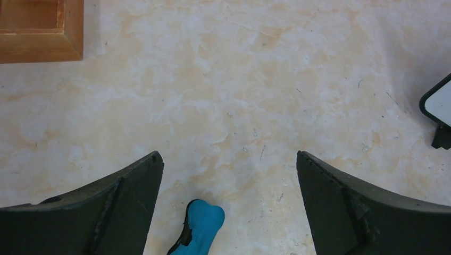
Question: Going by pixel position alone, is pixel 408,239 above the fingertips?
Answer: No.

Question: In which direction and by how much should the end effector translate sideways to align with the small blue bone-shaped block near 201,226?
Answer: Left: 27 millimeters.

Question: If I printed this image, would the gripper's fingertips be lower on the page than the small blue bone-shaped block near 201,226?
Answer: No.

